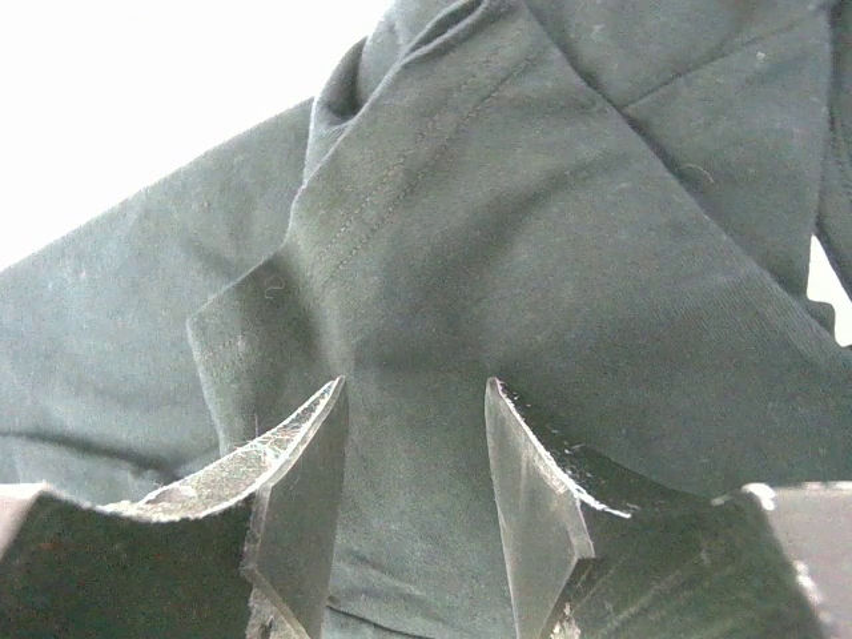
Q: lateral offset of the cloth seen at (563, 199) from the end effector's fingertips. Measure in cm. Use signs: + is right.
4.1
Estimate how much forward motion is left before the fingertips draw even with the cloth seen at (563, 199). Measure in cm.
3.7
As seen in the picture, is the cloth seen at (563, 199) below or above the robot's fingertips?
above
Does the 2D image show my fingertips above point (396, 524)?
yes
